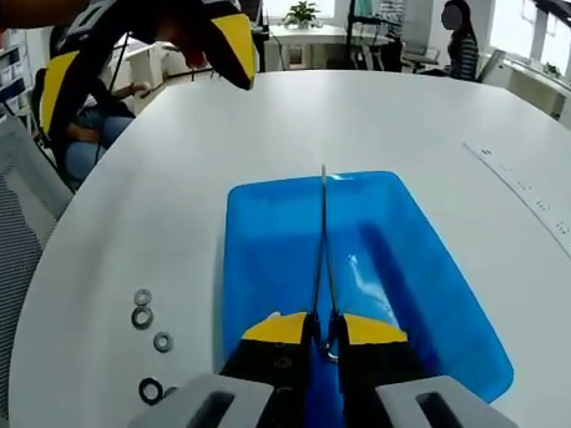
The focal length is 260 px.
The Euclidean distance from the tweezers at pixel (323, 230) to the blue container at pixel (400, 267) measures 6.6 centimetres.
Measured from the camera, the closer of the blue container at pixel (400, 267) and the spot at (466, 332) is the spot at (466, 332).
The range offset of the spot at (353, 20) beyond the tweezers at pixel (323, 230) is 118.1 centimetres.
